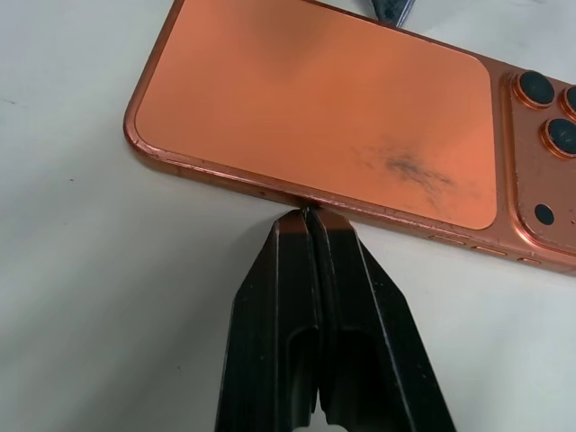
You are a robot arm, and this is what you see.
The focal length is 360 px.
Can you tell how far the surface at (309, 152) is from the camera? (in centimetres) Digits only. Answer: 9.9
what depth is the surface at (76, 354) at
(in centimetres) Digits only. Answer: 8.6
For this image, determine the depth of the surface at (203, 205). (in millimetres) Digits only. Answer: 98
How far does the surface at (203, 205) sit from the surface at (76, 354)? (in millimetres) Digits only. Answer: 48
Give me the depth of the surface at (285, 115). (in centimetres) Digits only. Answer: 10.1
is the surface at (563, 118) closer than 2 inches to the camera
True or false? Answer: false
